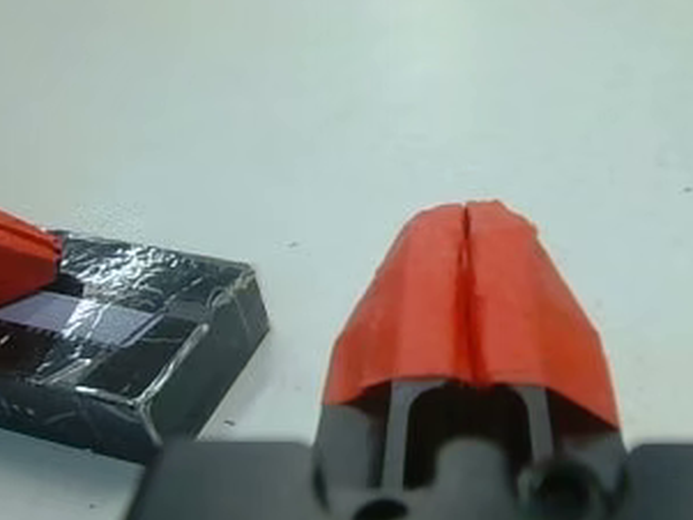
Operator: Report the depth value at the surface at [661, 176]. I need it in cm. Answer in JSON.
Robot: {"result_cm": 24.7}
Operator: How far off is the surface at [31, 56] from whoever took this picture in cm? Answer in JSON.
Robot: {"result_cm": 38.8}
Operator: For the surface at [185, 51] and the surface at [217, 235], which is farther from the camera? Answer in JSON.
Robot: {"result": "surface at [185, 51]"}
